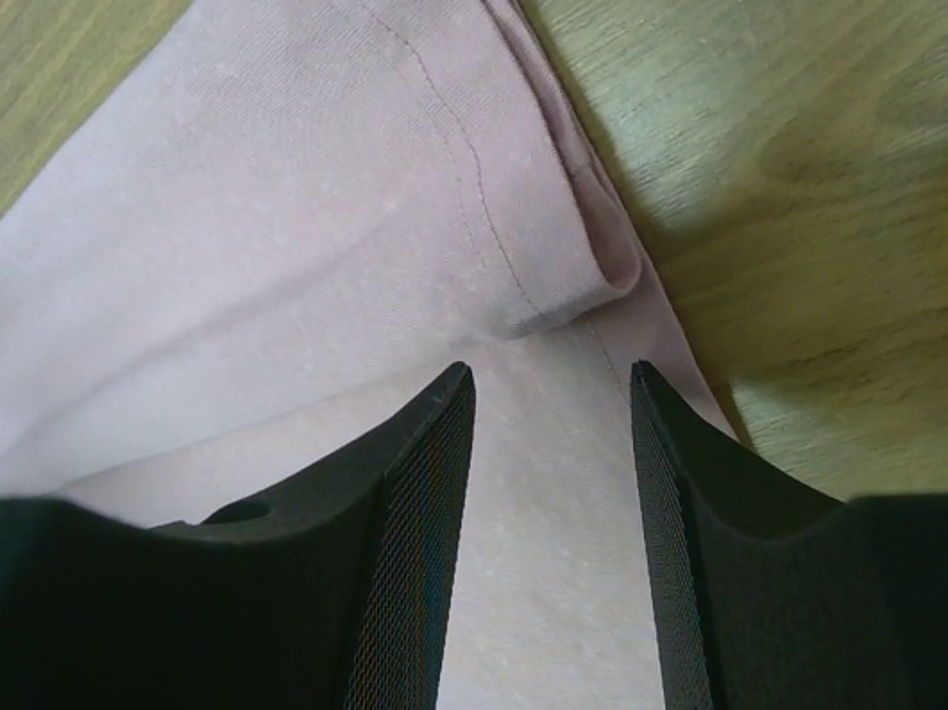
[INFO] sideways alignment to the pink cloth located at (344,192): Left: 5.0 centimeters
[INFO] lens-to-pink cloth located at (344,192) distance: 17.0 centimeters
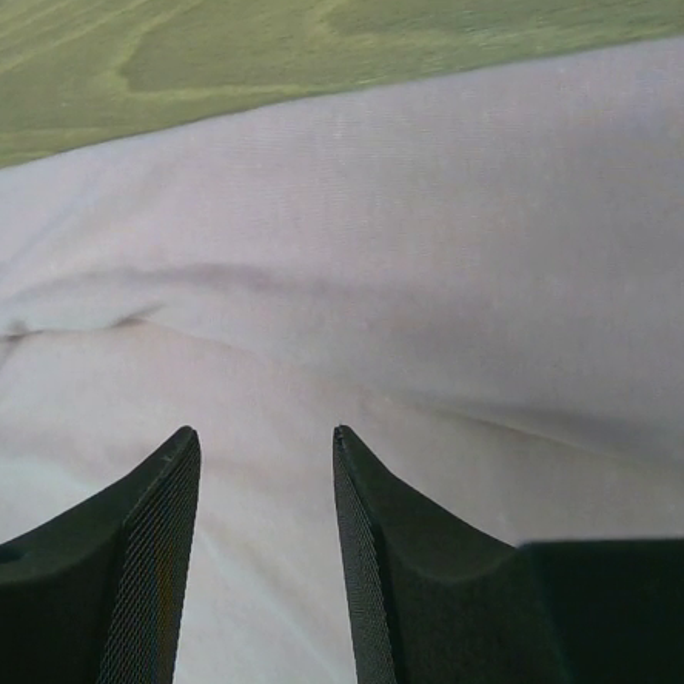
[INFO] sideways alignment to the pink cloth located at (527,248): Right: 7.2 centimeters
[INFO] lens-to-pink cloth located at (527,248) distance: 16.4 centimeters
